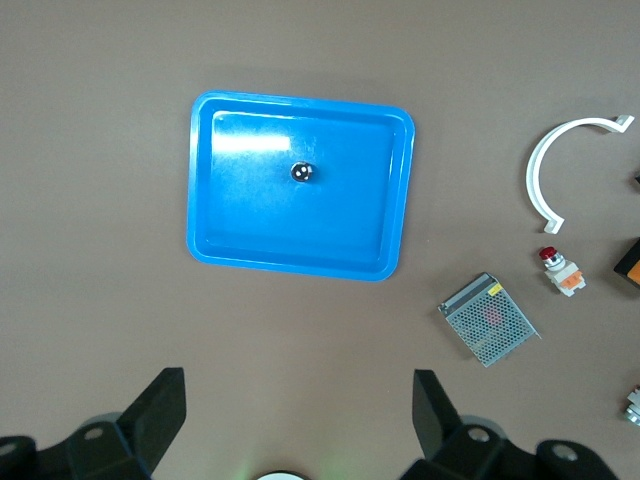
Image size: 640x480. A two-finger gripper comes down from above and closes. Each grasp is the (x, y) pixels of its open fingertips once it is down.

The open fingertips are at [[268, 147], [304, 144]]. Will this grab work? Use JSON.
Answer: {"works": false, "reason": "misses"}

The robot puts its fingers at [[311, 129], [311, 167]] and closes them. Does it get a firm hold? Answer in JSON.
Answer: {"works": false, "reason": "finger_hits_object"}

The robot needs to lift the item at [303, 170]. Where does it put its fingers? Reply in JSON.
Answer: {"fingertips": [[303, 156], [303, 187]]}

